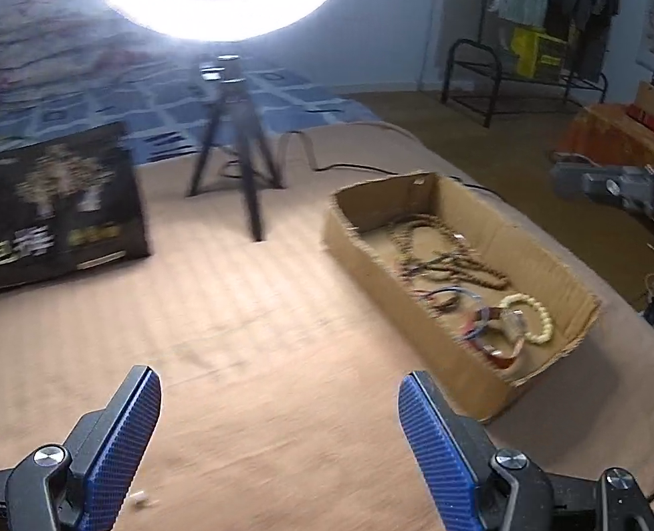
open cardboard box (x, y) - column 568, row 288
the spot at column 578, row 127 camera depth - 142.0 centimetres
estimated depth of the spot at column 278, row 461 - 26.1 centimetres
jewelry (x, y) - column 461, row 275
